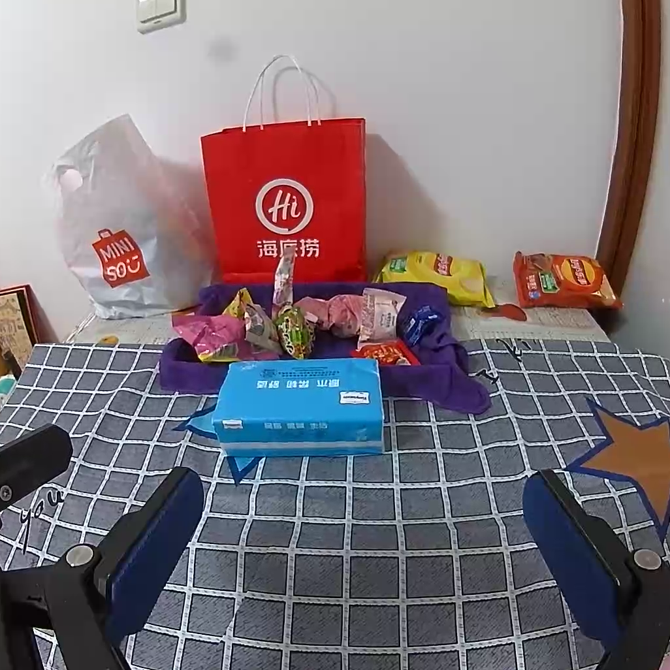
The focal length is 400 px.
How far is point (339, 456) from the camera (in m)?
0.378
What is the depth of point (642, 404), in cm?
42.1
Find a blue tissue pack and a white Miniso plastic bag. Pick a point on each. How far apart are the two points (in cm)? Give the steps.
Blue tissue pack: at (274, 405), depth ≈ 35.4 cm
White Miniso plastic bag: at (136, 243), depth ≈ 51.5 cm
Offset in the image plane ≈ 33.6 cm
Depth offset = 51.5 - 35.4 = 16.1 cm
Total distance = √(offset in the image plane² + depth offset²) = √(33.6² + 16.1²) = 37.3 cm
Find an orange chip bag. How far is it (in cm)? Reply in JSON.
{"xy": [546, 279], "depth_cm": 61.5}
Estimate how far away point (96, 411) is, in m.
0.413
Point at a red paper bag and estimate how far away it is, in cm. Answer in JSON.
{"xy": [288, 181], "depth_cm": 51.2}
